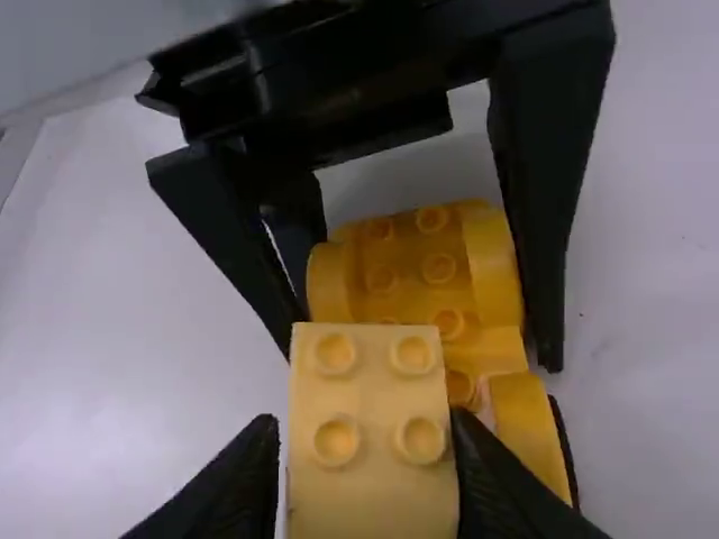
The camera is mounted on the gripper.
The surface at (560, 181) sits 9 cm from the camera.
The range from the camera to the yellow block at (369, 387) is 9 cm.
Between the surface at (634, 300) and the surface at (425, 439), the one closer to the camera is the surface at (425, 439).
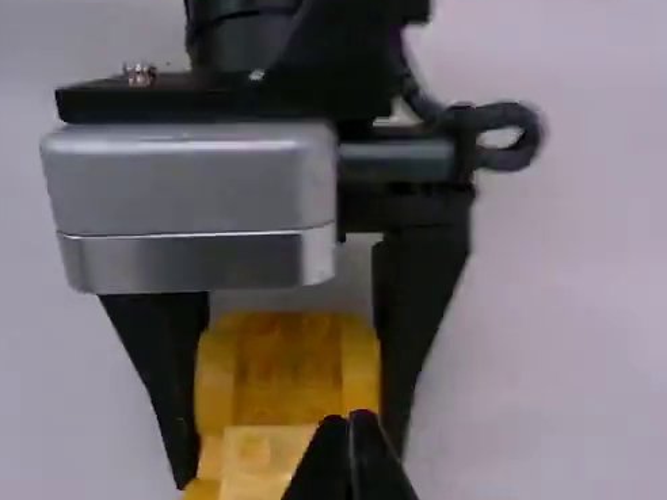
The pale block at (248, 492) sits 13 cm from the camera.
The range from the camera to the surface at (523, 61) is 30 cm.
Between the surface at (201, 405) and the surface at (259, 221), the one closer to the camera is the surface at (259, 221).
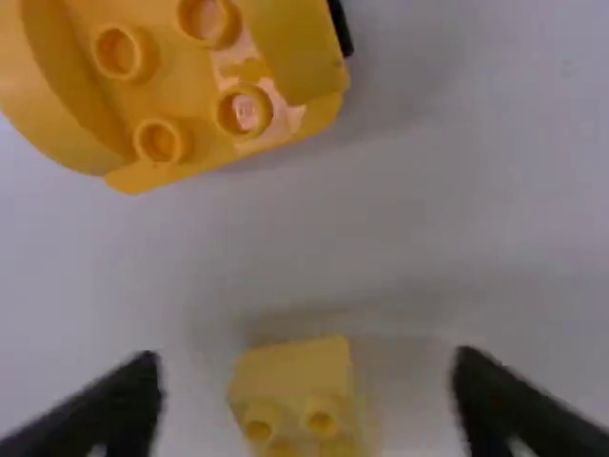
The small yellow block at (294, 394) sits 9 cm from the camera.
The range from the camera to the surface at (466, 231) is 9 cm.
